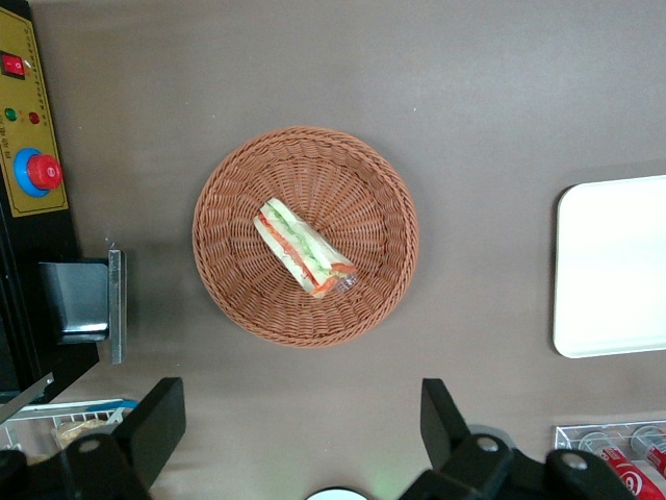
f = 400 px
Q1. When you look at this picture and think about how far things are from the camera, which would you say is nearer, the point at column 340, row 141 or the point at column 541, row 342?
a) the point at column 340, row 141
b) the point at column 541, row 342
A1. a) the point at column 340, row 141

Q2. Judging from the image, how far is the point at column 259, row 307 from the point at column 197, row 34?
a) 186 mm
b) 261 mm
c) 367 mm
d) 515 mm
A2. c) 367 mm

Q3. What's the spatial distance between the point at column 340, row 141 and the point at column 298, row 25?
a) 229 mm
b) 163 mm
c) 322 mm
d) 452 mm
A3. b) 163 mm

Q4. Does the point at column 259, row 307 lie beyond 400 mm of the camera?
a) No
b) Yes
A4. b) Yes

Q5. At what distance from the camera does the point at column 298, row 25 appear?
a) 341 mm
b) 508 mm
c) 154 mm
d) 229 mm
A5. b) 508 mm

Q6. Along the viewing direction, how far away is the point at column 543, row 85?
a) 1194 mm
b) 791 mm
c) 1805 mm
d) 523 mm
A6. d) 523 mm

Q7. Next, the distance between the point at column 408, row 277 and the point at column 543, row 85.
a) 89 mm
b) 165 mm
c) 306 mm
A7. c) 306 mm

